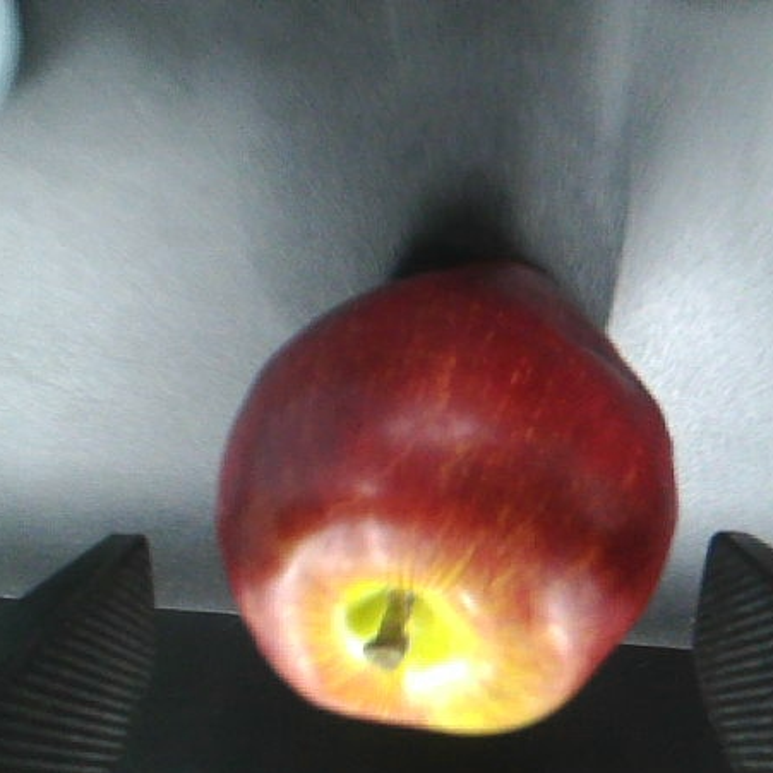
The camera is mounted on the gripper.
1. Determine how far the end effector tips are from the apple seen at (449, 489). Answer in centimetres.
1.8
